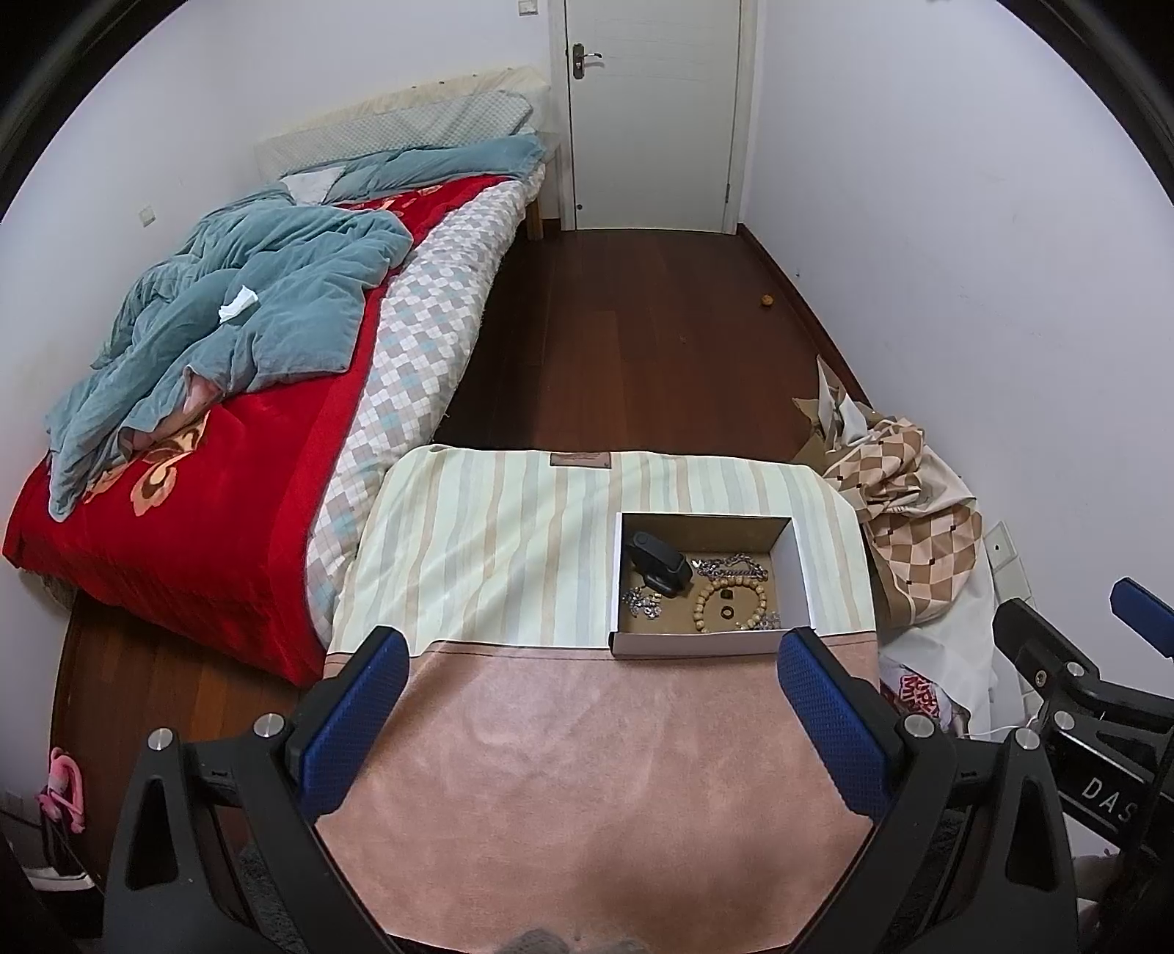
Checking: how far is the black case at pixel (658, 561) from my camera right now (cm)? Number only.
41.6
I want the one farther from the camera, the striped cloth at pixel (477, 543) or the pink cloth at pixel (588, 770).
striped cloth
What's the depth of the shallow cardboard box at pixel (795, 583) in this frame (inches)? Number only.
15.5
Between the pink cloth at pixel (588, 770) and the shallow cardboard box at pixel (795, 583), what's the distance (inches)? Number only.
10.1
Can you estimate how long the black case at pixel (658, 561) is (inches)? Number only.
3.1
